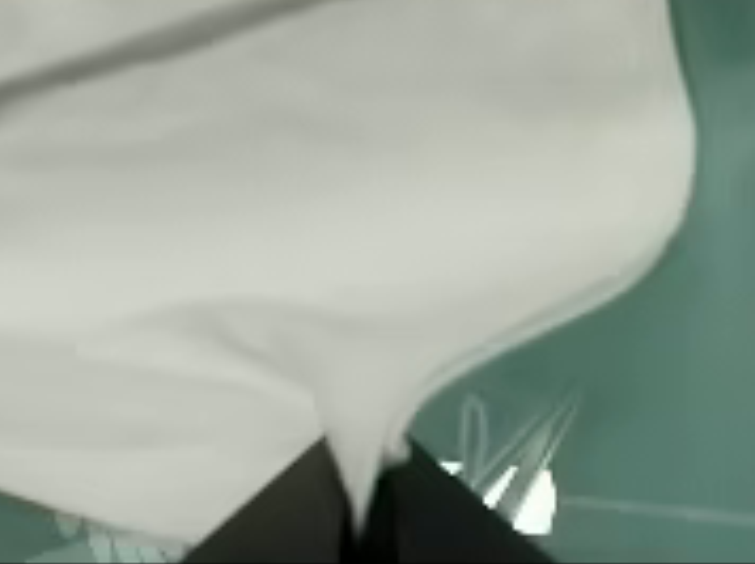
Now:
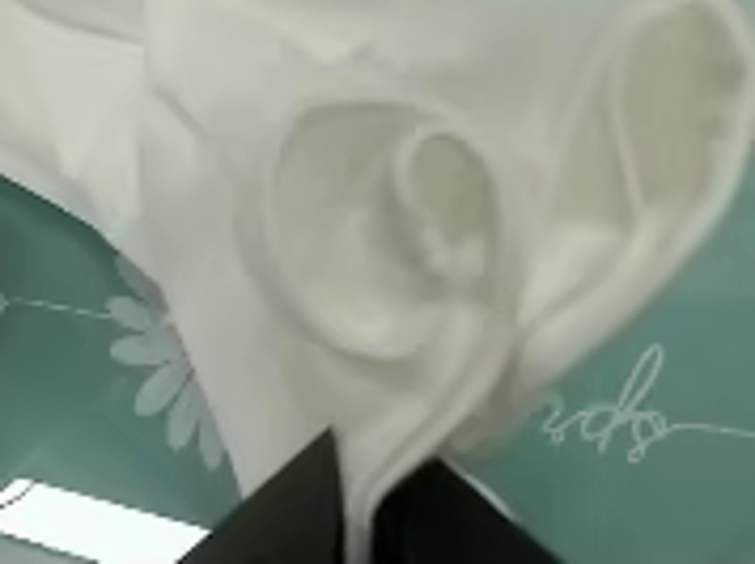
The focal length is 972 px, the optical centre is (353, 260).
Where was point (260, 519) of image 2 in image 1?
on the gripper
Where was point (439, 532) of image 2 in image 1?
on the gripper
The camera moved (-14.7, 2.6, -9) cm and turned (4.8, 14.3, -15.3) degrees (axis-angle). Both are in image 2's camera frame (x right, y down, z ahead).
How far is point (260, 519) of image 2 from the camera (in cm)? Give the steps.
Match in image 1: it moves with the camera, so can't triangulate
Estimated depth ~ 14.4 cm
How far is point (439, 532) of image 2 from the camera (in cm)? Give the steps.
Match in image 1: it moves with the camera, so can't triangulate
Estimated depth ~ 14.2 cm
